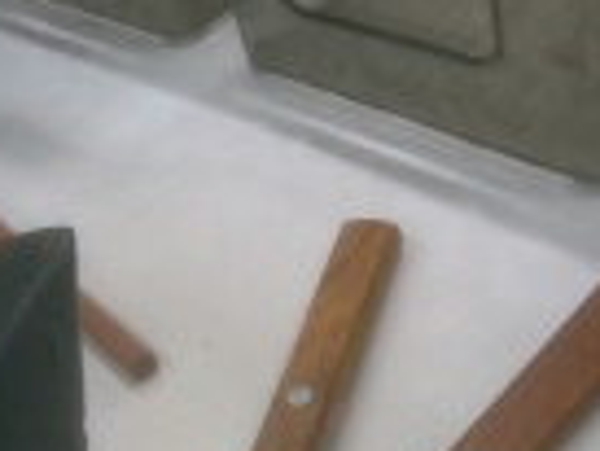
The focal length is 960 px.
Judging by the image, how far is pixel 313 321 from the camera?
9.01 inches

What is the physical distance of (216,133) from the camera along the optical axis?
0.318 meters

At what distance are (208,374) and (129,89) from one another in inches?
5.85

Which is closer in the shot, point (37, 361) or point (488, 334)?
point (37, 361)

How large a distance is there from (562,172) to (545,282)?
0.039m

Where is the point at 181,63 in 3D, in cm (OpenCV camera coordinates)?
(-4.5, -6.1, 35.7)

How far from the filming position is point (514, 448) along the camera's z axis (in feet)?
0.629

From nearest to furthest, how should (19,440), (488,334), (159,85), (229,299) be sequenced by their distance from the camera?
1. (19,440)
2. (488,334)
3. (229,299)
4. (159,85)

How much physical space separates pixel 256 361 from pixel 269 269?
0.106 ft

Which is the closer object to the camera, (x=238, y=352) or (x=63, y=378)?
(x=63, y=378)

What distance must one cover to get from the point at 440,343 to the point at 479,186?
0.058 m

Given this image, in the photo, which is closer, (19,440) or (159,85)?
(19,440)

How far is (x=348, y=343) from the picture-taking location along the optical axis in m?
0.222

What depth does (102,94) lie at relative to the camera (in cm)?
35.4

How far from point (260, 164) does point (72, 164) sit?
69 millimetres

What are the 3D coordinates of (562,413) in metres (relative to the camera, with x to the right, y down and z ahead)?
(0.054, 0.039, 0.196)

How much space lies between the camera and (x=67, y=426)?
0.090m

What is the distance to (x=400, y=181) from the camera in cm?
27.8

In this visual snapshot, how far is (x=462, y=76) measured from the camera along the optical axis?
264mm

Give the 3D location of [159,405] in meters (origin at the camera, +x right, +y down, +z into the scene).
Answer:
(-0.035, 0.044, 0.234)

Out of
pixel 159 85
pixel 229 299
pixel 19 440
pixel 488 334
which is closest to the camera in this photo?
pixel 19 440

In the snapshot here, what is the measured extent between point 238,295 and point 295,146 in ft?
0.213

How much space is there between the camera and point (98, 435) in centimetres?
23.0
